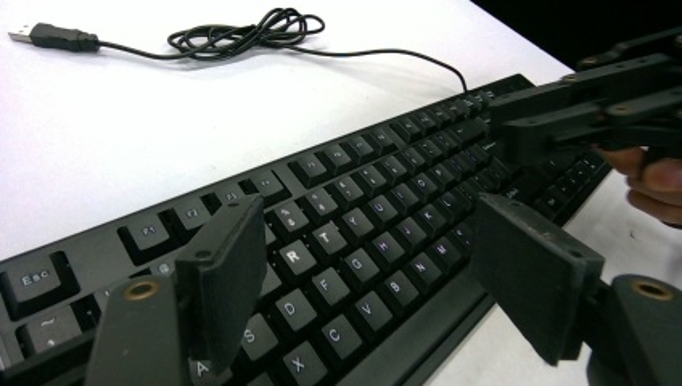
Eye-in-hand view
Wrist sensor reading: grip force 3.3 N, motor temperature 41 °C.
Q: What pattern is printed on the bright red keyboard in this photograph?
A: The keyboard is black rather than bright red, and it bears pale lettering on its keys rather than a printed pattern.
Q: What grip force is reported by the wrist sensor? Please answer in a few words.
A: 3.3 N.
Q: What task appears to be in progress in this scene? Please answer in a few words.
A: Possibly handling or positioning a keyboard.
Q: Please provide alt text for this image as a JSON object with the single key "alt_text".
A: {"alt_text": "Dark gripper jaws in front of a computer peripheral and its bundled cable on a white surface, with another dark mechanism and part of a hand at the right."}
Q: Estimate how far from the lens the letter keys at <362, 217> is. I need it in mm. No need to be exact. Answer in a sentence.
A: The letter keys at <362, 217> appears at a camera distance of 180 mm.
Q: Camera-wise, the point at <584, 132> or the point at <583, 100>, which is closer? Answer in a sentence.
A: Weighing the point at <584, 132> against the point at <583, 100> for camera distance, the nearer is the point at <584, 132>.
